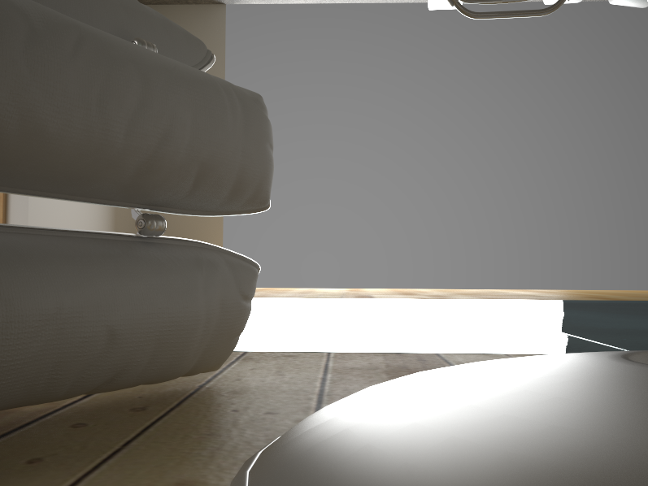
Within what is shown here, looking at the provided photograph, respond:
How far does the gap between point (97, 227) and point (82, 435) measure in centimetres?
490

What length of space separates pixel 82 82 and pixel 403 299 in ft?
9.73

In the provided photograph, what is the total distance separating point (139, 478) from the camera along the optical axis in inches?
15.6

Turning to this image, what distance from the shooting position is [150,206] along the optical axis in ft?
2.10

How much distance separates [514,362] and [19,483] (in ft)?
0.95

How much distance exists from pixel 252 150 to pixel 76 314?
0.24 m

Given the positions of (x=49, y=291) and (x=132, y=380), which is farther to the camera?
(x=132, y=380)

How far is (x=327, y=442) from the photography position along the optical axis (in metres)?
0.35

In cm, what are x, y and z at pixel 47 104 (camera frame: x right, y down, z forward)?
(-17, -9, 45)

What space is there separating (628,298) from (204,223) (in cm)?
357

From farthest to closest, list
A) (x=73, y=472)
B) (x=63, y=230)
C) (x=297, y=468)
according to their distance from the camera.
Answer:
(x=63, y=230)
(x=73, y=472)
(x=297, y=468)

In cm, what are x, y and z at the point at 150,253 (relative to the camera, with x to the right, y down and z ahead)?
(-15, 1, 62)

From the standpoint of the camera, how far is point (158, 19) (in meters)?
0.71

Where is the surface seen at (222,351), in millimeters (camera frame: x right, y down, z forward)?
(-98, 104, 692)

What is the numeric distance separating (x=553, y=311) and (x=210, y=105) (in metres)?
1.91

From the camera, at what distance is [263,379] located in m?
0.77

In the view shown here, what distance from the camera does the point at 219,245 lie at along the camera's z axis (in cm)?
613

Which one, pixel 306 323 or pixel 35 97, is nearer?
pixel 35 97

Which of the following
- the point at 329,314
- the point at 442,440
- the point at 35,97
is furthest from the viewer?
the point at 329,314

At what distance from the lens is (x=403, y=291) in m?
5.13

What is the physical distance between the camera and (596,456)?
0.26 meters

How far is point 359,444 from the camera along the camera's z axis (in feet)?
1.08
